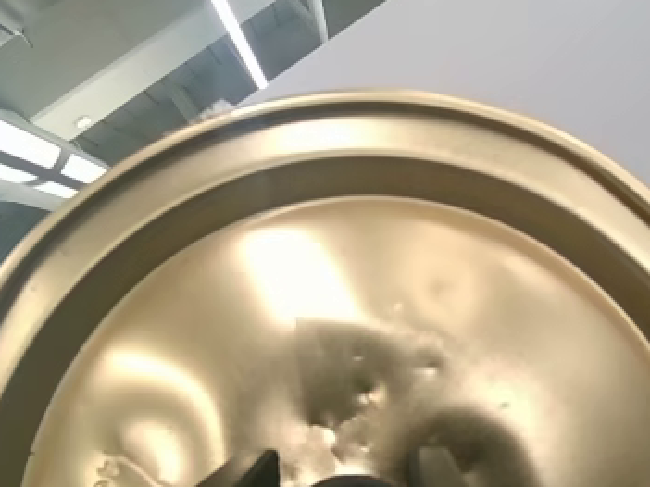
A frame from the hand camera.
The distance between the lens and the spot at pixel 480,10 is 15.1in.
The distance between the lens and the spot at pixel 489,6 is 15.1in.
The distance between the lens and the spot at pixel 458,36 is 15.0in.
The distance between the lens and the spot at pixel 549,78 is 14.7in.
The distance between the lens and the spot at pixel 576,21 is 14.9in.
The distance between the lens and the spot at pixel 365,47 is 15.3in.
